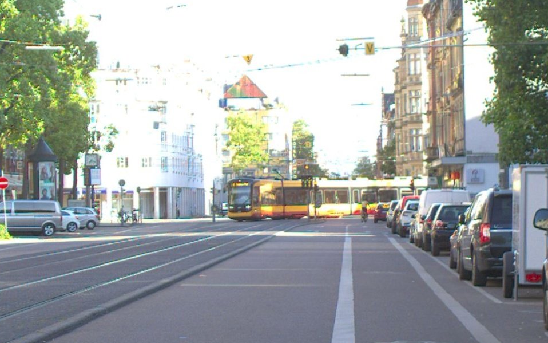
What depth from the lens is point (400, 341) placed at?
20.3 metres

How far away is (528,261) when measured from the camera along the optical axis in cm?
3066

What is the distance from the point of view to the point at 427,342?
20.3 meters

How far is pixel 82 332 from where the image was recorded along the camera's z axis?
2137cm

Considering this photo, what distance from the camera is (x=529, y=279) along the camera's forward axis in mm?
30489
